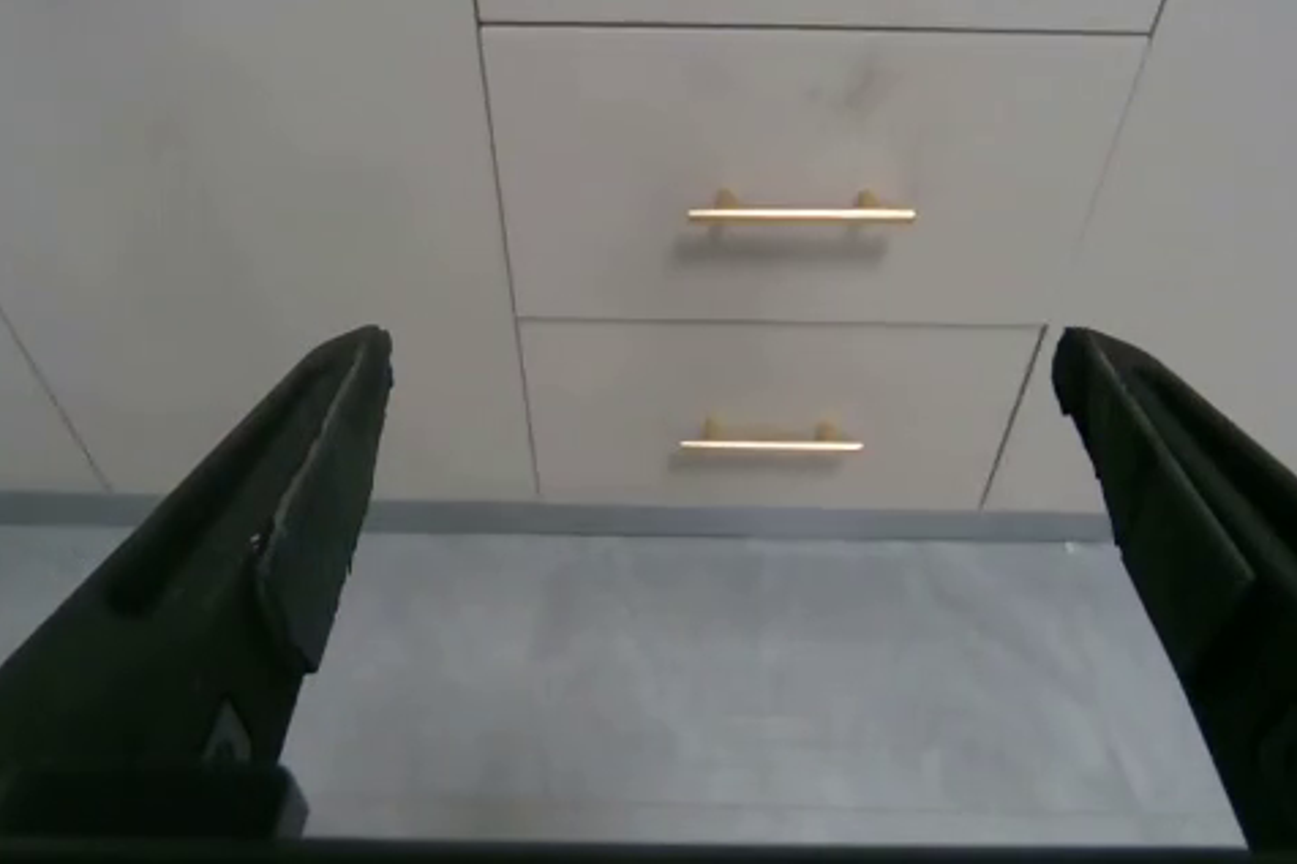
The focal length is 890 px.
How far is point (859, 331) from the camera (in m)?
0.720
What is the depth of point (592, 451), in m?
0.821
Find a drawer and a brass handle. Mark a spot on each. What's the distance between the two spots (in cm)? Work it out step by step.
Drawer: at (955, 124), depth ≈ 59.6 cm
Brass handle: at (717, 213), depth ≈ 63.3 cm
Difference in the image plane ≈ 16.6 cm
Depth difference = 63.3 - 59.6 = 3.7 cm
Total distance = sqrt(difference in the image plane^2 + depth difference^2) = sqrt(16.6^2 + 3.7^2) = 17.0 cm
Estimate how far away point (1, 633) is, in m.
0.807
